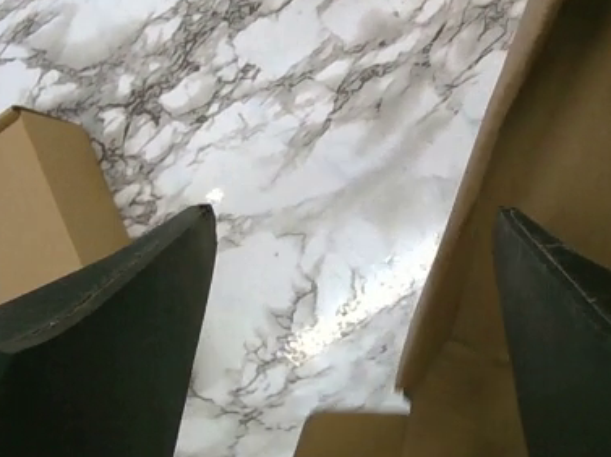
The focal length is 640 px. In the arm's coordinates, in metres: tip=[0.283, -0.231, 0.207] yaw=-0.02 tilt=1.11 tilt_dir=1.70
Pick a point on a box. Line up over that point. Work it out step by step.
Box: pixel (15, 208)
Where the gripper would land: (471, 254)
Gap right in the image: about -0.244 m
Gap up in the image: about 0.026 m
Image right, in the arm's axes = (cos(yaw), sin(yaw)) = (cos(-0.02), sin(-0.02)) = (1.000, -0.020)
Image up, in the arm's axes = (-sin(yaw), cos(yaw)) = (0.020, 1.000)
Move = gap right * image right + gap up * image up = -0.244 * (1.000, -0.020) + 0.026 * (0.020, 1.000) = (-0.243, 0.031) m
Goal = tip + move = (0.283, -0.231) + (-0.243, 0.031) = (0.040, -0.200) m
Distance to move = sqrt((-0.243)^2 + 0.031^2) = 0.245 m
Lined up to begin with (within 0.02 m)? 0.245 >= 0.02, so no
